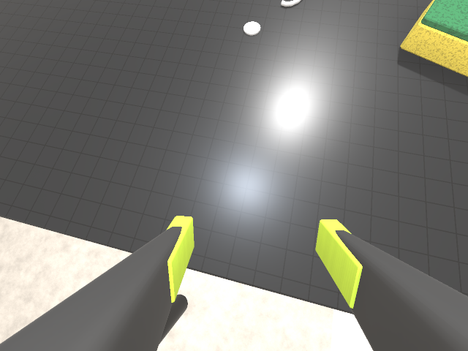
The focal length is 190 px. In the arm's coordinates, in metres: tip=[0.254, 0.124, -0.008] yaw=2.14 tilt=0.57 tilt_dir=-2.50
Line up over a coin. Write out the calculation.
Coin: at (251, 28)
Where the gripper would land: (251, 233)
Error right in the image ≈ 0.002 m
Error up in the image ≈ 0.254 m
Image right, in the arm's axes = (cos(yaw), sin(yaw)) = (cos(2.14), sin(2.14)) = (-0.539, 0.842)
Image up, in the arm's axes = (-sin(yaw), cos(yaw)) = (-0.842, -0.539)
Move = error right * image right + error up * image up = 0.002 * (-0.539, 0.842) + 0.254 * (-0.842, -0.539) = (-0.215, -0.135) m
Goal = tip + move = (0.254, 0.124) + (-0.215, -0.135) = (0.039, -0.011) m
Length of the move = sqrt((-0.215)^2 + (-0.135)^2) = 0.254 m
Lined up before the move (within 0.02 m)? 0.254 >= 0.02, so no
